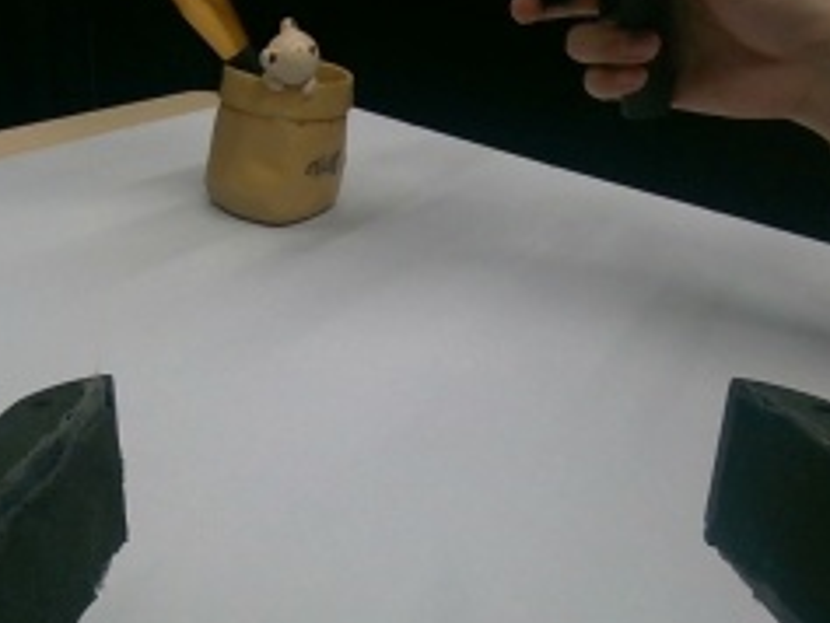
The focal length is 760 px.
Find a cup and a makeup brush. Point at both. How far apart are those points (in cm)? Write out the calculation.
Cup: at (274, 166), depth: about 41.2 cm
Makeup brush: at (208, 12), depth: about 38.6 cm
Offset in the image plane: about 7.9 cm
Depth offset = 41.2 - 38.6 = 2.6 cm
Distance = sqrt(offset in the image plane^2 + depth offset^2) = sqrt(7.9^2 + 2.6^2) = 8.3 cm
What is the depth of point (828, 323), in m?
0.426
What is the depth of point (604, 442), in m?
0.303
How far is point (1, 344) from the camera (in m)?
0.302
